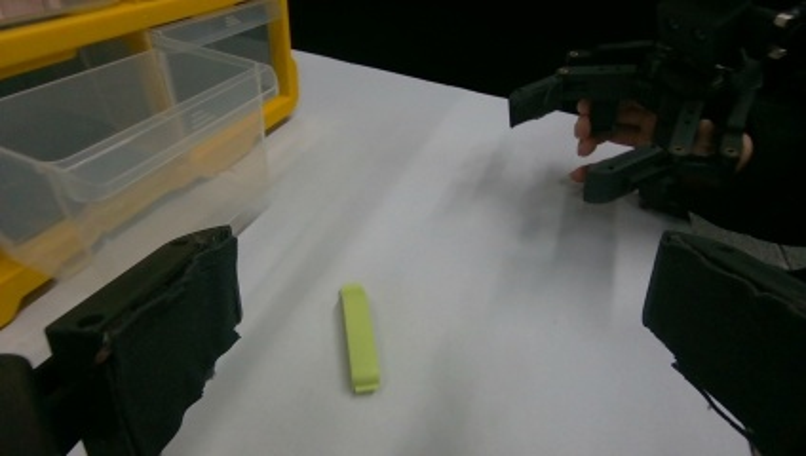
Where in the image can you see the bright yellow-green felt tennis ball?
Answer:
I'd need a view that shows the bright yellow-green felt tennis ball, and this one doesn't.
